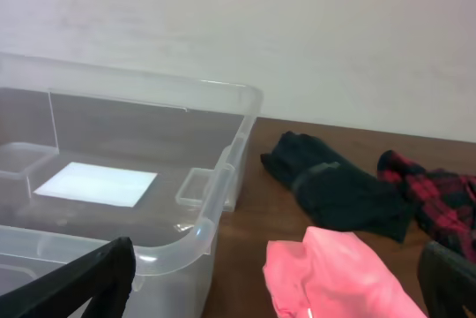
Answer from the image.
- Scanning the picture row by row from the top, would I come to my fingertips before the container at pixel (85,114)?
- No.
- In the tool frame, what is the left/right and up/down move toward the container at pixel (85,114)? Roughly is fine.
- The alignment correction needed for the container at pixel (85,114) in the gripper's own frame is 0.26 meters to the left and 0.04 meters down.
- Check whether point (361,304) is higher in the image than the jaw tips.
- No.
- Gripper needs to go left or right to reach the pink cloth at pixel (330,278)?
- For the pink cloth at pixel (330,278), it's right.
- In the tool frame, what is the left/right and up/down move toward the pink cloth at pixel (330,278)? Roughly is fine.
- Move the gripper 0.05 meters to the right and 0.13 meters down.
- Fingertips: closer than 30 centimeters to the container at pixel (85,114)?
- no
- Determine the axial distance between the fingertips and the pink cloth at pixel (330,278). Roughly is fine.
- Estimated 0.11 meters.
